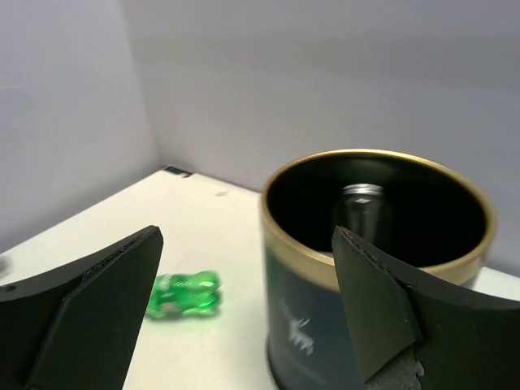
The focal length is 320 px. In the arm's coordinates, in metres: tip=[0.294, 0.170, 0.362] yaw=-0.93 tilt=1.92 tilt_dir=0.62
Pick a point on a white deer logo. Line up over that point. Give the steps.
White deer logo: at (301, 339)
Where the gripper would land: below the image
Offset right in the image ≈ 0.035 m
Offset up in the image ≈ 0.085 m
Image right, in the arm's axes = (cos(yaw), sin(yaw)) = (cos(-0.93), sin(-0.93)) = (0.598, -0.802)
Image up, in the arm's axes = (-sin(yaw), cos(yaw)) = (0.802, 0.598)
Move = offset right * image right + offset up * image up = 0.035 * (0.598, -0.802) + 0.085 * (0.802, 0.598) = (0.089, 0.023) m
Goal = tip + move = (0.294, 0.170) + (0.089, 0.023) = (0.383, 0.193) m
Distance to move = sqrt(0.089^2 + 0.023^2) = 0.092 m
Already lined up (within 0.02 m)? 0.092 >= 0.02, so no
